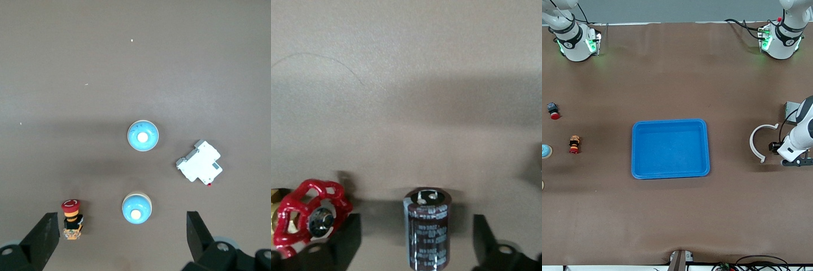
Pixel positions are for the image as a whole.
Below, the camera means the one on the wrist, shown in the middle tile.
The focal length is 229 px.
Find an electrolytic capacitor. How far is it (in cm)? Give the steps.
Position in the image: (427, 229)
Edge pixels: (407, 230), (448, 230)
Size in pixels = 448 − 407 = 41 px
True size ≈ 2.5 cm
Distance = focal length × true size / size in pixels = 229 × 2.5 / 41 = 14.0 cm
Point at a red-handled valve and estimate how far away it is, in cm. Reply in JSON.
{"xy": [310, 209], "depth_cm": 13.0}
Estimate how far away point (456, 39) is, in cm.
13.3
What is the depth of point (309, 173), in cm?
16.3
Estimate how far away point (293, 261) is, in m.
0.11
